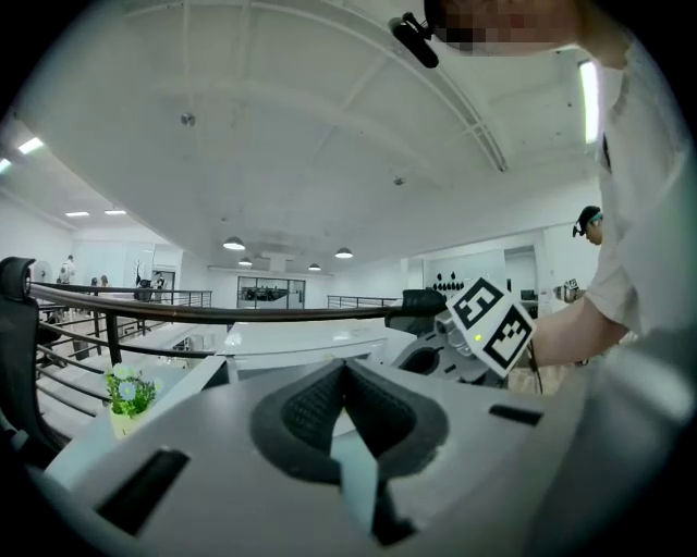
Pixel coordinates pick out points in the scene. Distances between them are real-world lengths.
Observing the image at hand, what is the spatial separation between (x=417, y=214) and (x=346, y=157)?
2.143m

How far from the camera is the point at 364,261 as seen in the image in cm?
536.8

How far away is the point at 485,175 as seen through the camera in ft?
7.587

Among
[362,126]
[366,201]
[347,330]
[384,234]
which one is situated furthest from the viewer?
[384,234]

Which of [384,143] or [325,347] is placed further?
[384,143]

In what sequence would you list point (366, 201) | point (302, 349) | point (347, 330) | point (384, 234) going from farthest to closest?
point (384, 234)
point (366, 201)
point (347, 330)
point (302, 349)

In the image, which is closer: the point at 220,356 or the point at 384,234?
the point at 220,356

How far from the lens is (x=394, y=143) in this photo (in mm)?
2113

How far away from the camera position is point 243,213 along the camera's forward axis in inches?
151.39

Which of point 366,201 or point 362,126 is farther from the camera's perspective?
point 366,201

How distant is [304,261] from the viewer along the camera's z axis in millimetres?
6513

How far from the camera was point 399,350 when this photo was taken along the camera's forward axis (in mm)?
368

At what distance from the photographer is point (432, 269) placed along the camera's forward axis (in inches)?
201.68

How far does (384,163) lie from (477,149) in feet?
5.369

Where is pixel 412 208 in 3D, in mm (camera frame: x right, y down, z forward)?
(1576, -1735, 3745)

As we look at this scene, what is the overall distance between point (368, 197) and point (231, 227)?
164.84 inches

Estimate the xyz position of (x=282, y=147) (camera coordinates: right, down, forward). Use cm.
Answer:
(-107.7, -214.8, 216.8)

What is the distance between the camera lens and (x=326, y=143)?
7.096 feet

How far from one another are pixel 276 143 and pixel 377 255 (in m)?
3.778

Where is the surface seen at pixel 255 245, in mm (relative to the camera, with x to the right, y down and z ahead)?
(-3504, -1242, 5656)

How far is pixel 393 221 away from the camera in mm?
4244

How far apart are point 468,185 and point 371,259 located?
3260 millimetres

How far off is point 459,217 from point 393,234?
68.96 inches
